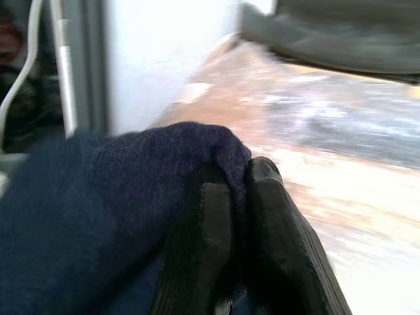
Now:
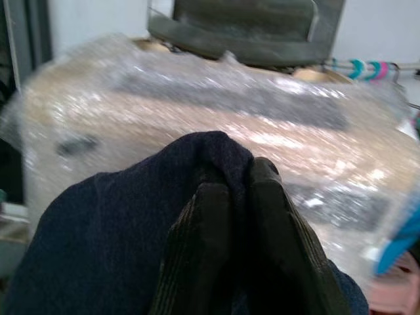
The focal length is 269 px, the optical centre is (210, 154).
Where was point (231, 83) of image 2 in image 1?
out of view
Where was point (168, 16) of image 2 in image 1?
[265, 13]
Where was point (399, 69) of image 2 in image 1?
out of view
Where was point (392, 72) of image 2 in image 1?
out of view
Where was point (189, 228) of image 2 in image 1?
on the gripper
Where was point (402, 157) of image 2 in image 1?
out of view
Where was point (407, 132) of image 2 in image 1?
out of view
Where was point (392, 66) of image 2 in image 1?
out of view
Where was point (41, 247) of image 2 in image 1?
on the gripper
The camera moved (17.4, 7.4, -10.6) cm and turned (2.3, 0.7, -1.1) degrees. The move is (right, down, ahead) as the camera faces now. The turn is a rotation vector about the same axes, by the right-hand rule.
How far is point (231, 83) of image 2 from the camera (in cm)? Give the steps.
Match in image 1: out of view, so can't triangulate
Estimated depth: about 29.7 cm
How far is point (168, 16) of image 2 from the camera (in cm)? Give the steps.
Match in image 1: (265, 13)
Lens distortion: small
Corrected for the turn = (265, 13) rotated by (-2.3, -0.7, 1.1) degrees = (263, 28)
Disparity in x = 263 - 168 = 95 px
Pixels from centre = 263 - 210 = 53 px
Depth = (focal length * move right - pixels from centre * move ahead) / disparity = (269 * 17.4 - 53 * (-10.6)) / 95 = (4680.6 - (-561.8)) / 95 = 5242.4 / 95 = 55.2 cm
